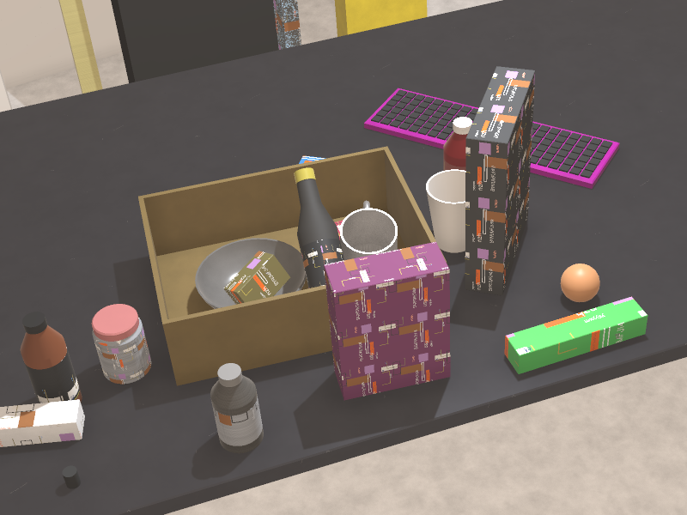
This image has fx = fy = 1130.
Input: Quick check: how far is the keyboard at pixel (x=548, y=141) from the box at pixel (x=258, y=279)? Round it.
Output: around 2 ft
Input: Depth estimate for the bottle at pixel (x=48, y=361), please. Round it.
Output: around 5 ft
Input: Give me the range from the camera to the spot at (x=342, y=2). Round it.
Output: around 10 ft
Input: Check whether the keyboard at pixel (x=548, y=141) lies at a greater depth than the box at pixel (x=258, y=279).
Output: yes
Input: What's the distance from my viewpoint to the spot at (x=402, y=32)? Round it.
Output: around 8 ft
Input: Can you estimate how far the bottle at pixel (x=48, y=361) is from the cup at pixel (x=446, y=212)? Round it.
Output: around 2 ft
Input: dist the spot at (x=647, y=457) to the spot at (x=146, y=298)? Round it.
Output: around 5 ft
